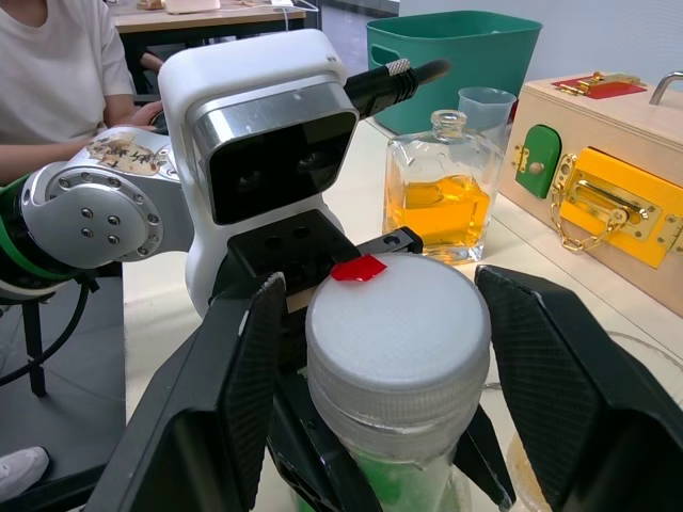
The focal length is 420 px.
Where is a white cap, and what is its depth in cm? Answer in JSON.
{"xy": [397, 340], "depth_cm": 8.6}
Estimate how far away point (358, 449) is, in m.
0.094
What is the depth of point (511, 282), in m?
0.086
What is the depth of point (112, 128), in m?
0.207
